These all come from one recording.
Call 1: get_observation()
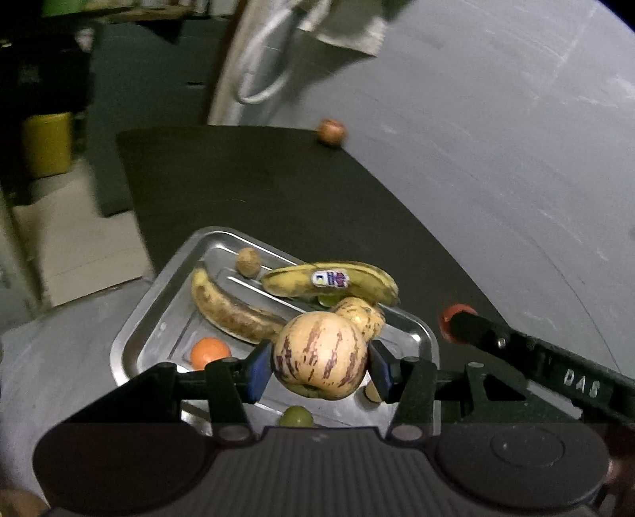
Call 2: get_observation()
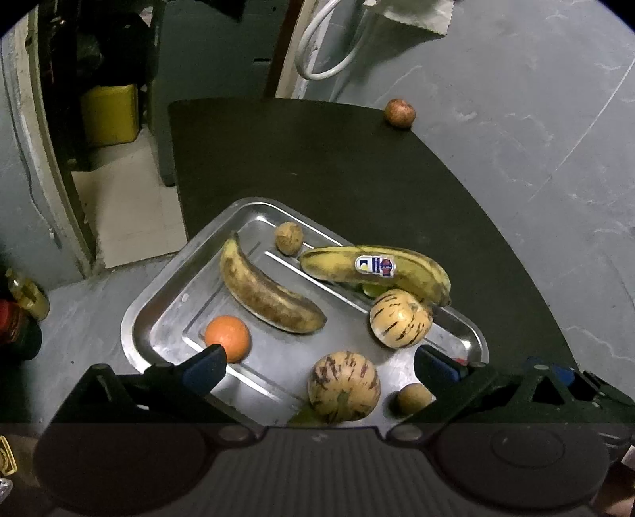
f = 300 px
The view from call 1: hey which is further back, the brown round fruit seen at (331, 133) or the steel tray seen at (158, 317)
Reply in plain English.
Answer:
The brown round fruit.
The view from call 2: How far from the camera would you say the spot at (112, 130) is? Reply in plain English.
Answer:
I'd estimate 116.9 centimetres.
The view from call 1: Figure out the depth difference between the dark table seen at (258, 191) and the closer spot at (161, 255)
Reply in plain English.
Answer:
Something like 12.9 centimetres.
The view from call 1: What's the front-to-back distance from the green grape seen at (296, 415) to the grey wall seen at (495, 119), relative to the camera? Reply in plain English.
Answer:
Around 18.7 centimetres, I think.
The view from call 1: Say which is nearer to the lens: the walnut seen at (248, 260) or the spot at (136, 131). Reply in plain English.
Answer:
The walnut seen at (248, 260), by the look of it.
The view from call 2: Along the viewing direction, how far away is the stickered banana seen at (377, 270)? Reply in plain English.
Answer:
I'd say 23.5 centimetres.
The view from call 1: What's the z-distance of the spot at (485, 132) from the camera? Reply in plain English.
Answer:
41.2 centimetres.
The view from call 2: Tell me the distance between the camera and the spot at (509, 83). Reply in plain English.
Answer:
Roughly 34.5 centimetres from the viewpoint.
